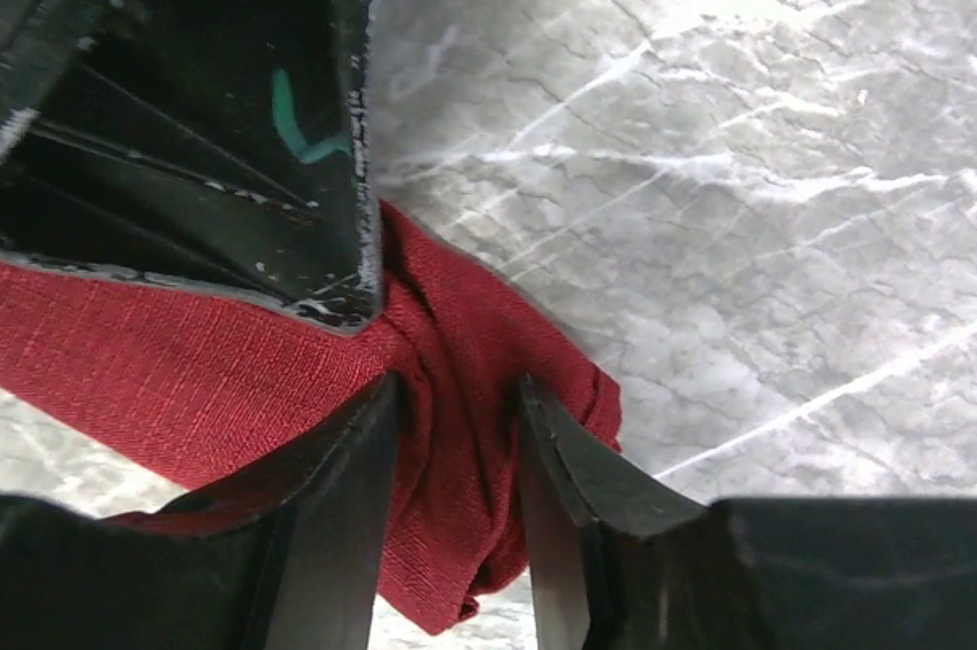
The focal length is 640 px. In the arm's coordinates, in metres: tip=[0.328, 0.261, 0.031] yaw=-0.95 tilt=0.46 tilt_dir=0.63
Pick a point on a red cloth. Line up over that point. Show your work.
Red cloth: pixel (193, 385)
Spot straight below the gripper: (457, 382)
Offset right in the picture ≈ -0.065 m
Offset up in the picture ≈ -0.001 m
Picture right, in the arm's axes = (cos(yaw), sin(yaw)) = (cos(-0.95), sin(-0.95)) = (0.582, -0.813)
Picture up, in the arm's axes = (-sin(yaw), cos(yaw)) = (0.813, 0.582)
Move = offset right · picture right + offset up · picture up = -0.065 · (0.582, -0.813) + (-0.001) · (0.813, 0.582) = (-0.039, 0.052) m
Target = tip + move = (0.328, 0.261) + (-0.039, 0.052) = (0.289, 0.313) m
Length of the move = √((-0.039)² + 0.052²) = 0.065 m
Lined up to begin with (within 0.02 m)? 0.065 ≥ 0.02, so no
